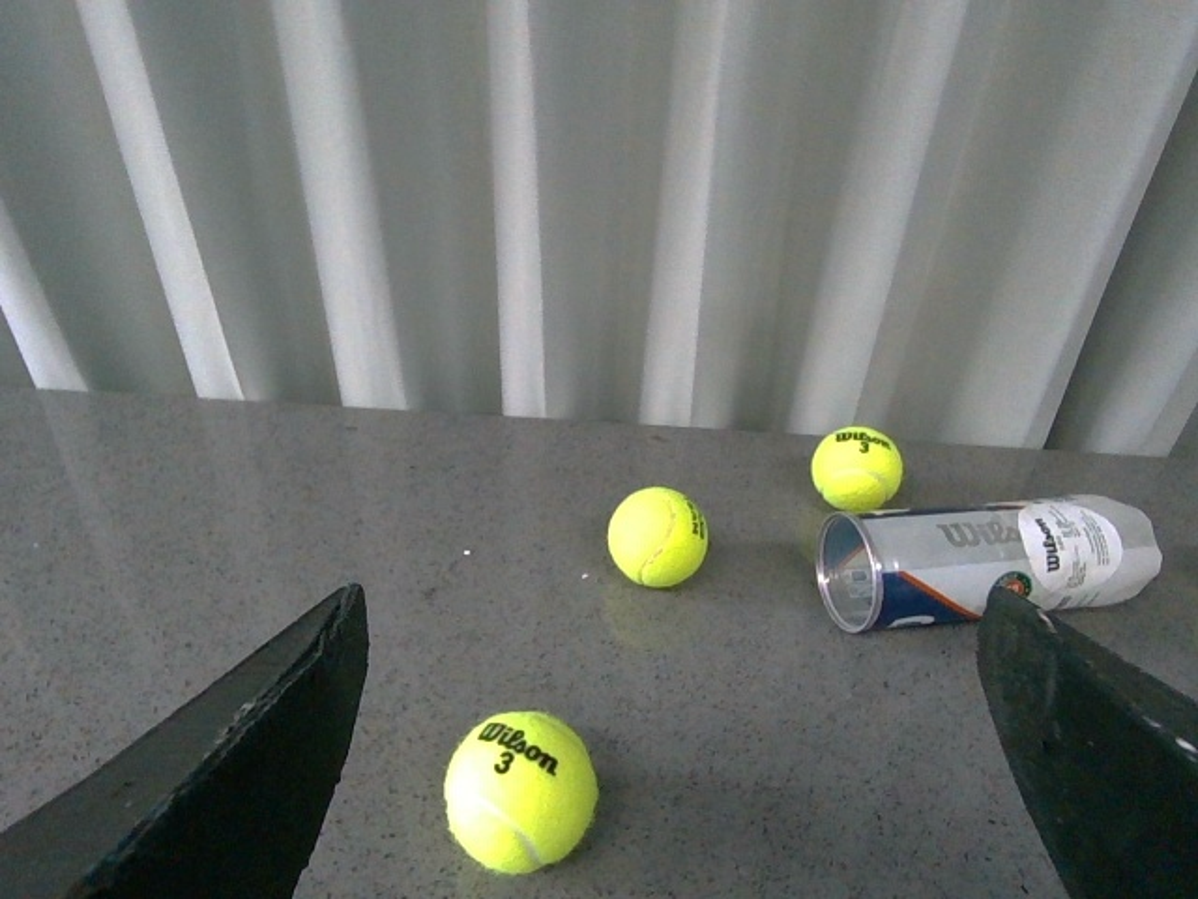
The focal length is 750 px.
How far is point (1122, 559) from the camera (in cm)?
46.7
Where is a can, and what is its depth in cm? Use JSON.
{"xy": [983, 564], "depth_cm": 44.8}
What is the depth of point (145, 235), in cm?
63.5
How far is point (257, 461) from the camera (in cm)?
61.6
